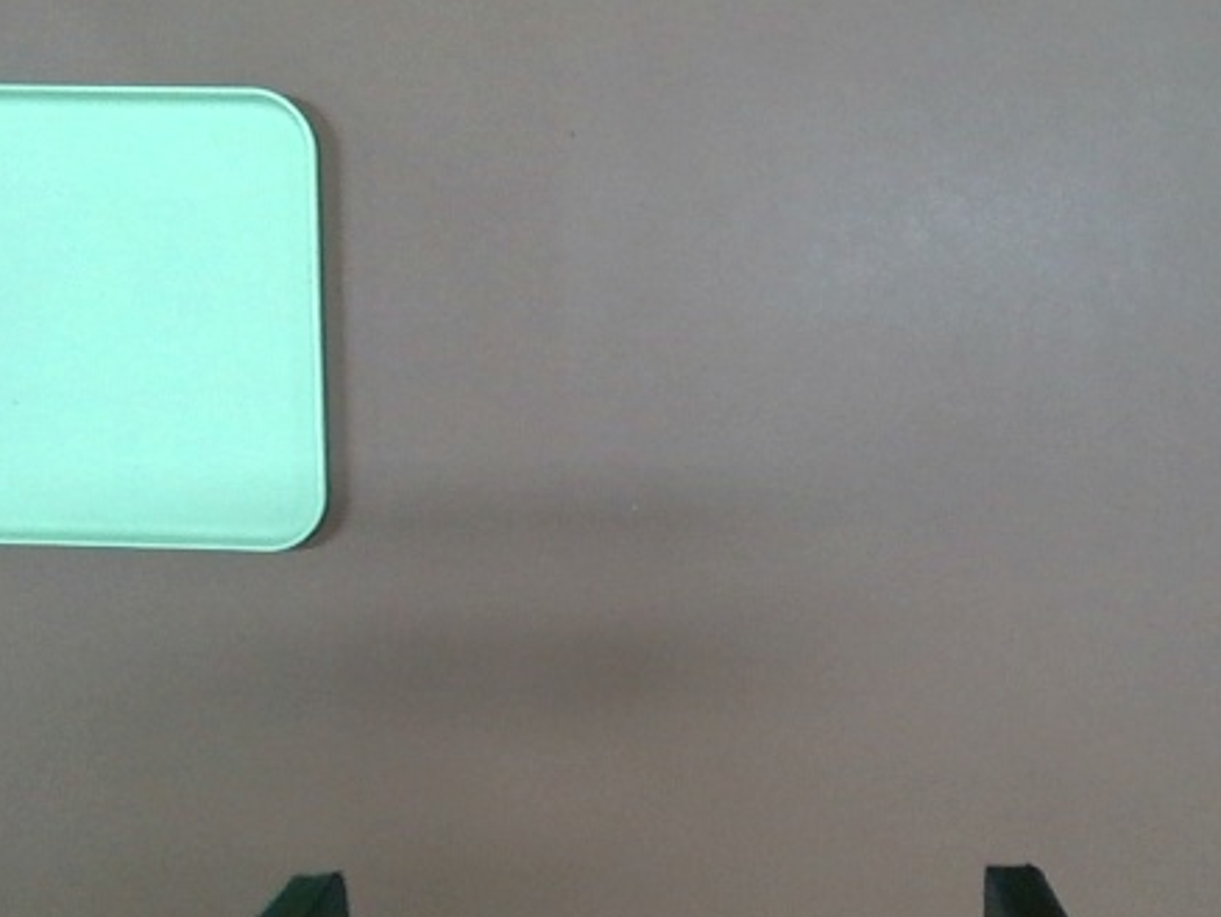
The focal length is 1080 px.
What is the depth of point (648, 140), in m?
0.61
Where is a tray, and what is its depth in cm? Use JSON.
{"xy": [85, 347], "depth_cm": 63.4}
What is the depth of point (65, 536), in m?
0.65
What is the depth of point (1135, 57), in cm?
59.1
